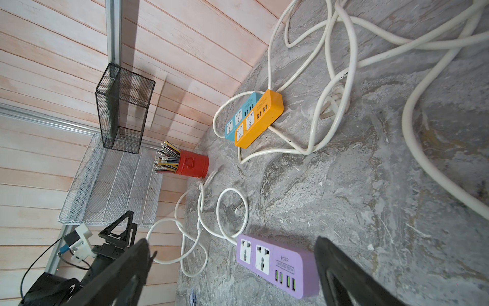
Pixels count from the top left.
Along the gripper's pointing direction, the purple power strip located at (282, 264) lies ahead of the fingertips by 0.090m.
In the gripper's camera frame, the direction toward the purple power strip located at (282, 264) is down.
Lining my fingers up with the purple power strip located at (282, 264) takes a sideways move of 0.068m to the right.
